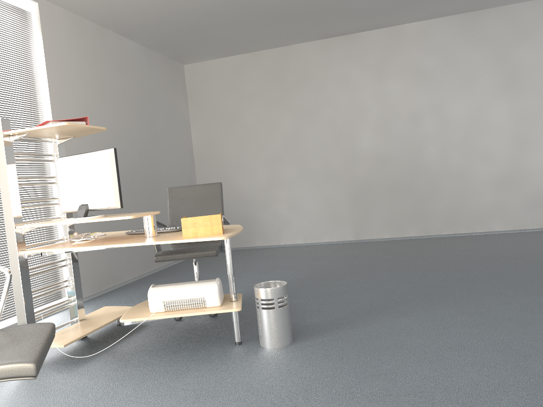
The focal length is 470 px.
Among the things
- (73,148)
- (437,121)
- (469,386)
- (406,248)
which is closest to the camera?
(469,386)

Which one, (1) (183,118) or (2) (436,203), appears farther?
(1) (183,118)

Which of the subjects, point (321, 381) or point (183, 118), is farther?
point (183, 118)

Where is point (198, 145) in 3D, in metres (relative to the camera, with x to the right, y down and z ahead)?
(-1.16, -0.92, 7.48)

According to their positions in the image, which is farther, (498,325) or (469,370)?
(498,325)

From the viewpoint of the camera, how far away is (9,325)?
3857 millimetres

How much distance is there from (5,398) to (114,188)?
1.28 m

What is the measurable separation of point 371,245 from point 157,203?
2957mm

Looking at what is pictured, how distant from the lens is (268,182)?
7.22 metres

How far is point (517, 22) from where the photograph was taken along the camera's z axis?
6.14m

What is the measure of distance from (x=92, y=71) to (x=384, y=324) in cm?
411

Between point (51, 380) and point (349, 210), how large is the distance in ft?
16.2

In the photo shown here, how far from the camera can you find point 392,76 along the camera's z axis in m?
6.61

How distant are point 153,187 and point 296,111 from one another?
2391 mm

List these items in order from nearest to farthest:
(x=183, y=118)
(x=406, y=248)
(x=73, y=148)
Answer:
(x=73, y=148) < (x=406, y=248) < (x=183, y=118)

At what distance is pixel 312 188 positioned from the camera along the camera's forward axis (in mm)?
7032

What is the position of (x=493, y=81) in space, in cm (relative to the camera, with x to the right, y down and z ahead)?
(296, -163, 627)

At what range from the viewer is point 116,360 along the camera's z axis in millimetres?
2907

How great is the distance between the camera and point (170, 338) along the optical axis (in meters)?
3.23

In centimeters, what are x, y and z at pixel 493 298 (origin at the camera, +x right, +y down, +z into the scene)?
(161, 69, 341)

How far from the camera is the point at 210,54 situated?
23.1 ft

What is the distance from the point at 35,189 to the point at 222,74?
3.78m

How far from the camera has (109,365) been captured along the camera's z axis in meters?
2.83
